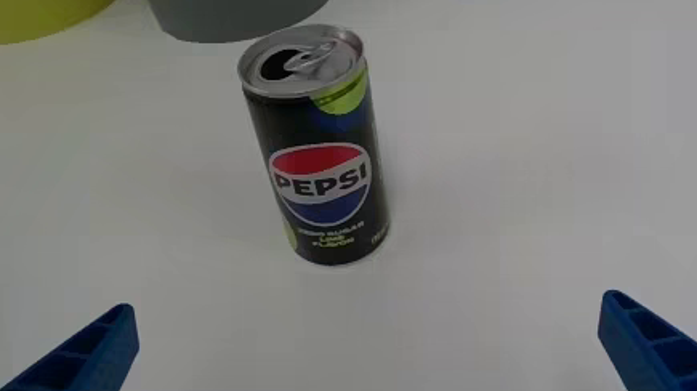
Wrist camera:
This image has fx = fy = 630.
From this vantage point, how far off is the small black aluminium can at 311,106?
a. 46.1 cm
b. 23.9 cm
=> b
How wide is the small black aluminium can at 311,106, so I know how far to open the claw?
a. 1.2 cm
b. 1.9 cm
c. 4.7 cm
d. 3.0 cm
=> c
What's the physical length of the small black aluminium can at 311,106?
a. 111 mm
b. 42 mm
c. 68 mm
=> a
